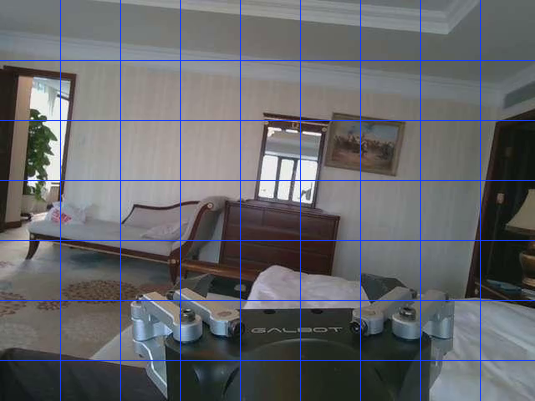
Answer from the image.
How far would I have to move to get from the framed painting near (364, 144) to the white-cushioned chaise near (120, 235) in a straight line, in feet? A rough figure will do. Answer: 9 feet
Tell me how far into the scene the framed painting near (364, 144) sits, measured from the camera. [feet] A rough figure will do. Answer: 12 feet
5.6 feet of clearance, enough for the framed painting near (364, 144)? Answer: yes
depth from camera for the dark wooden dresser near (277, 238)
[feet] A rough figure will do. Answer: 11 feet
